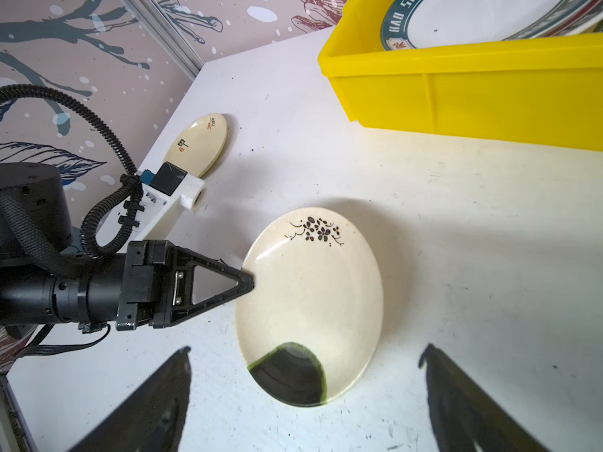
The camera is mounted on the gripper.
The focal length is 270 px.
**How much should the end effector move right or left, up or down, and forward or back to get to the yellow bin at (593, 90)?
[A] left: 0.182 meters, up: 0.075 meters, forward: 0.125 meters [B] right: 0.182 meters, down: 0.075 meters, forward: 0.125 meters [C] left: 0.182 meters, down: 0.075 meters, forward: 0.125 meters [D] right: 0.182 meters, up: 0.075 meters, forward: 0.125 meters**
[D]

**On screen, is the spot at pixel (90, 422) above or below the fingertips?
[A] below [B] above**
[A]

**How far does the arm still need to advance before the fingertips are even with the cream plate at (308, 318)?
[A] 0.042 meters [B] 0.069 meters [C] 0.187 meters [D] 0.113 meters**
[D]

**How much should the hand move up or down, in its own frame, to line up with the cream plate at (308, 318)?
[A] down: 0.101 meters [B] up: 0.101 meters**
[A]

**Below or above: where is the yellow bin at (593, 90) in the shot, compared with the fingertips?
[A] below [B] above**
[B]

